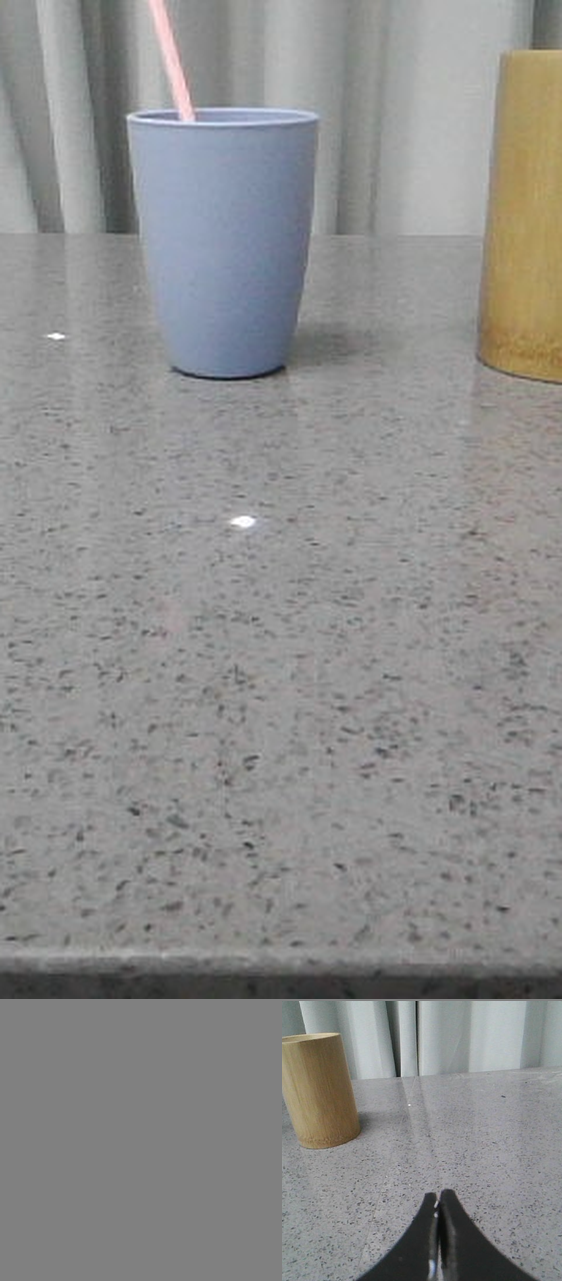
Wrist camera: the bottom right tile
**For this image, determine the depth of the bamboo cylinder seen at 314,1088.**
32.4 centimetres.

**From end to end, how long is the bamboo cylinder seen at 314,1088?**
14.7 centimetres.

